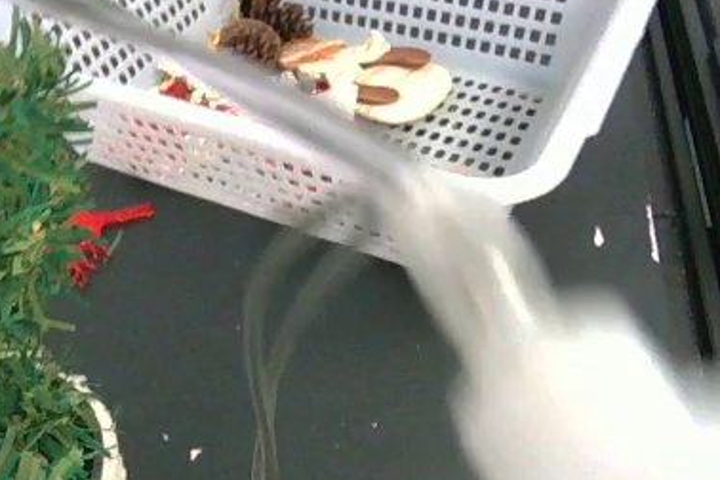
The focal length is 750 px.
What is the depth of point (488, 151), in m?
0.467
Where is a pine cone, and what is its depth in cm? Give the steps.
Pixel: (248, 37)
Edge pixels: (221, 28), (279, 48)
Span in the image = sqrt((279 - 221)^2 + (48 - 28)^2) = 61 px
Physical span ≈ 4.3 cm
Distance from the camera = focal length * physical span / span in the image = 750 * 4.3 / 61 = 52.9 cm
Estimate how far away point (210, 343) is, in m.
0.399
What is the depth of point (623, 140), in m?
0.466
